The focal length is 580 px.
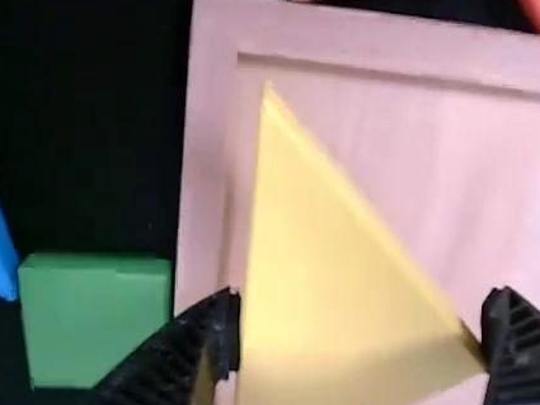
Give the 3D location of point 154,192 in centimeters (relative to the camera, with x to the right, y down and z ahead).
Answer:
(-2.8, -0.2, 13.9)

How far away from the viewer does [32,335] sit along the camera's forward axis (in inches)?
5.76

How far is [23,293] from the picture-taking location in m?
0.142

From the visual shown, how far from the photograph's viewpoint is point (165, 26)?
123 millimetres

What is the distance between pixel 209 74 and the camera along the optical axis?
0.398 feet

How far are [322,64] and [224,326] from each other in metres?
0.059

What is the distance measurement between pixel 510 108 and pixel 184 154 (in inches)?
2.91

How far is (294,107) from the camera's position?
12.8 centimetres

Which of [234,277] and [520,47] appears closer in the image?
[520,47]

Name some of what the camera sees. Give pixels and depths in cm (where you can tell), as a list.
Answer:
- tray [438, 43]: 12.1 cm
- green square [95, 315]: 14.5 cm
- yellow triangle [324, 305]

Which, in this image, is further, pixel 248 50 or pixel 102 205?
pixel 102 205

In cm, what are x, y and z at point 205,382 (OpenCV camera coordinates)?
(-1.1, 3.2, 10.2)

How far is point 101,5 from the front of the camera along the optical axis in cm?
12.1

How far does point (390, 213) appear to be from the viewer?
140 millimetres

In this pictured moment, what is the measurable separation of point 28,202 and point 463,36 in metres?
0.105

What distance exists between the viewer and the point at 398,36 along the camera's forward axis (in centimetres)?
12.0
